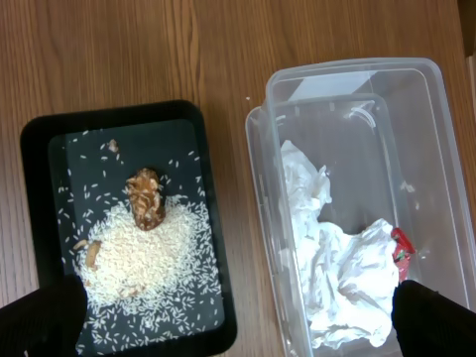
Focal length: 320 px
To reach the red wrapper from the image centre, should the gripper move away from or towards the image's left edge?
[A] towards
[B] away from
B
Hit the red wrapper from its left side, as seen in the image: would it move toward the picture's middle?
[A] yes
[B] no
B
